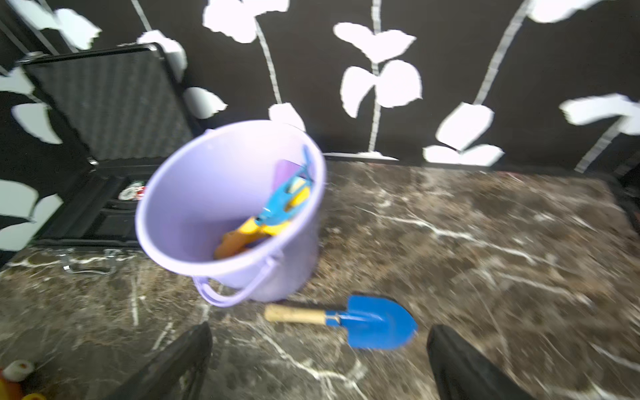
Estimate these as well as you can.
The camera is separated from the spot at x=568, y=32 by 30.1 centimeters.
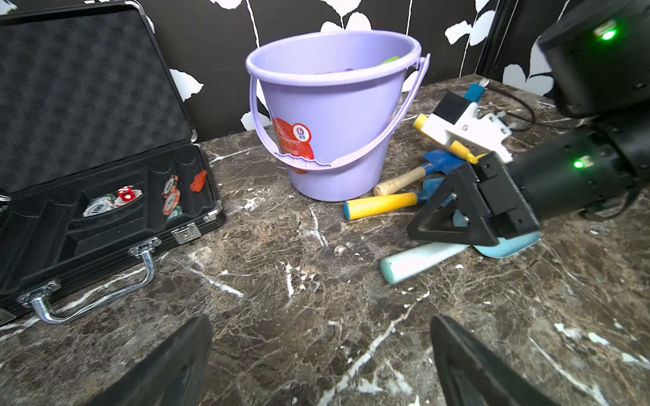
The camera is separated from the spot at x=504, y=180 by 17.8 centimeters.
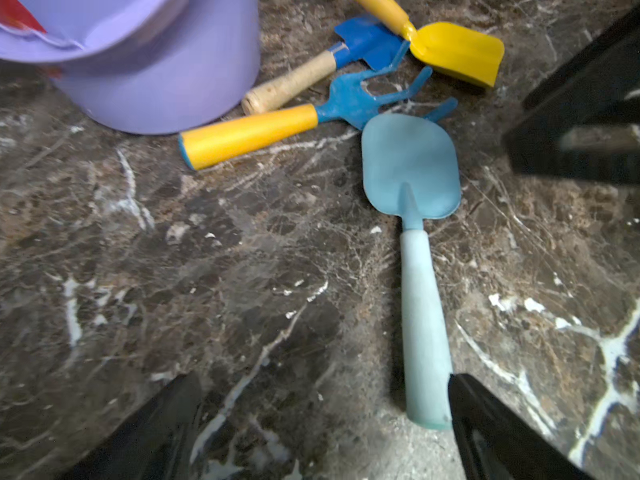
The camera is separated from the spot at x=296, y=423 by 14.8 centimeters.
